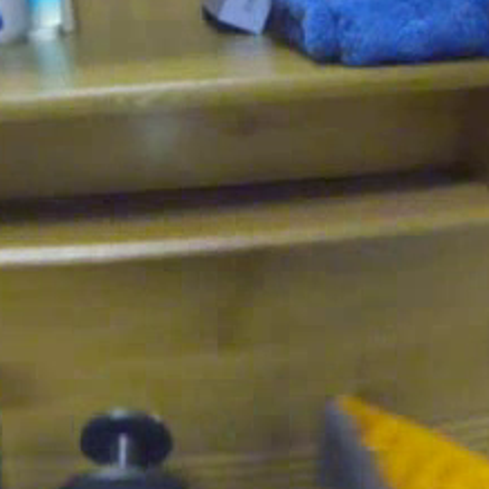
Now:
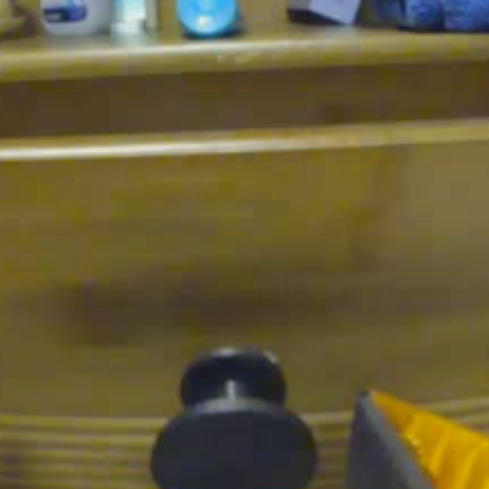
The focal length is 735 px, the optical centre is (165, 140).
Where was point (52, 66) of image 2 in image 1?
out of view
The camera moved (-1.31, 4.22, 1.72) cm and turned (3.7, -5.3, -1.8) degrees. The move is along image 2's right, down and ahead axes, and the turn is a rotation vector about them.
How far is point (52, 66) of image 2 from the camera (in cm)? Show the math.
Same point in image 1: out of view, so can't triangulate
Depth ≈ 33.6 cm
